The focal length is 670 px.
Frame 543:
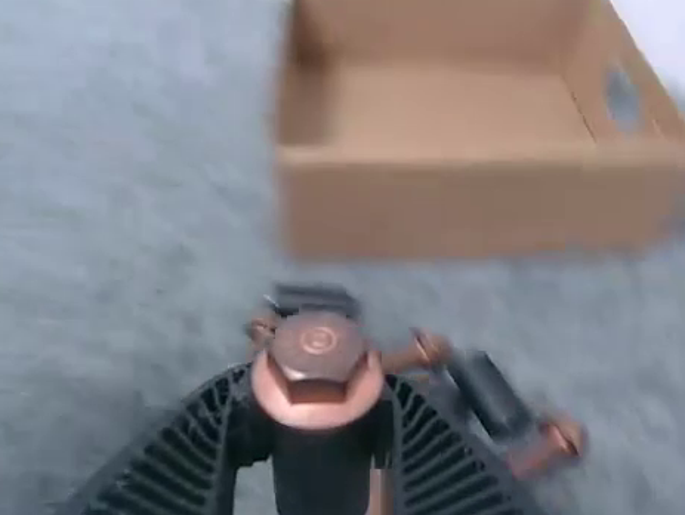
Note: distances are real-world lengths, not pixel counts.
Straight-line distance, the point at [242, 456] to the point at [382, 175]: 0.20m.
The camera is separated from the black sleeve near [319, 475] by 0.12m.
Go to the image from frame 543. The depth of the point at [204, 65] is 0.43m.
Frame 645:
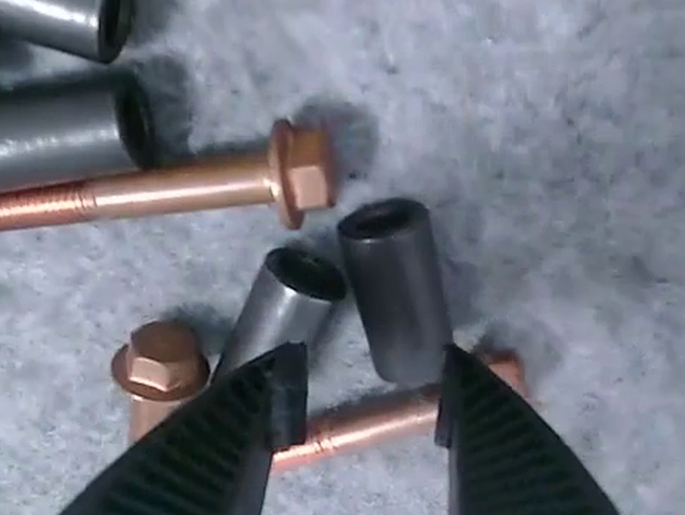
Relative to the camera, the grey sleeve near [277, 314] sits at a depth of 0.14m.
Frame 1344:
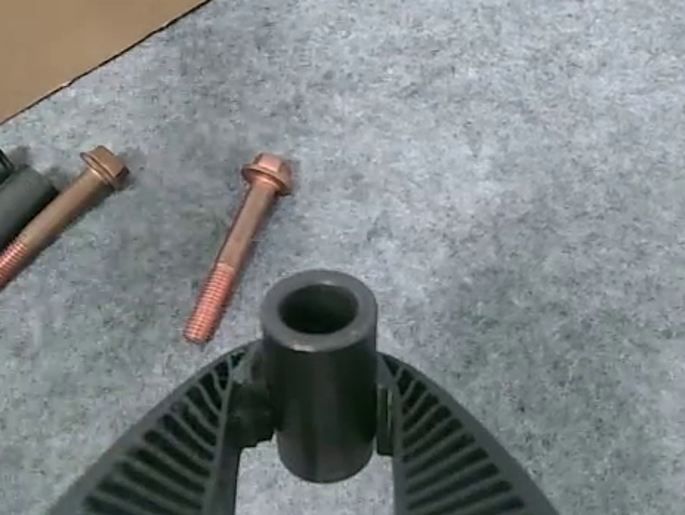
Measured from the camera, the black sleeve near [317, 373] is 0.11m away.
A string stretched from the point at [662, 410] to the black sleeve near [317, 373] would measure 0.16m.
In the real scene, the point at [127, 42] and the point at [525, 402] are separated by 0.23m, point to point.
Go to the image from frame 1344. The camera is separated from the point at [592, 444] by 0.22m.
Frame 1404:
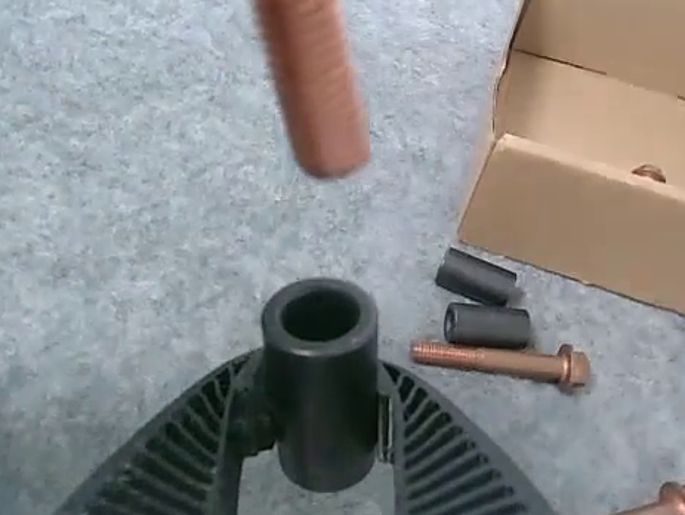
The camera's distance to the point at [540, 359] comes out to 0.28m.
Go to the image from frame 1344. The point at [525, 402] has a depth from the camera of 0.22m.
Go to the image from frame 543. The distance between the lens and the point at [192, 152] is 0.38m.
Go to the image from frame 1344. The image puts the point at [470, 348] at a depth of 0.23m.
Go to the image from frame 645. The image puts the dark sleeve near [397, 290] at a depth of 0.13m.
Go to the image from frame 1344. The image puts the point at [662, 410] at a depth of 0.22m.
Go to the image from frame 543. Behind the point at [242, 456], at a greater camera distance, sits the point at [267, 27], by 0.35m.
